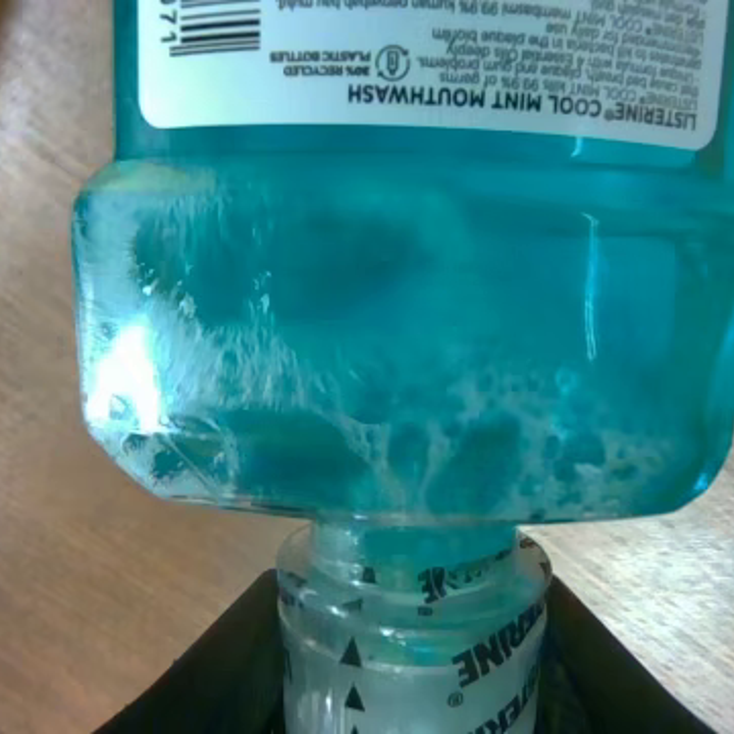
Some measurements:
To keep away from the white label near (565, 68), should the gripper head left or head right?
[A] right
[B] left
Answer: B
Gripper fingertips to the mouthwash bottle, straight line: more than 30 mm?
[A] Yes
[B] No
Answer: A
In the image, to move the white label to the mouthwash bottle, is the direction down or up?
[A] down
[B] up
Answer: A
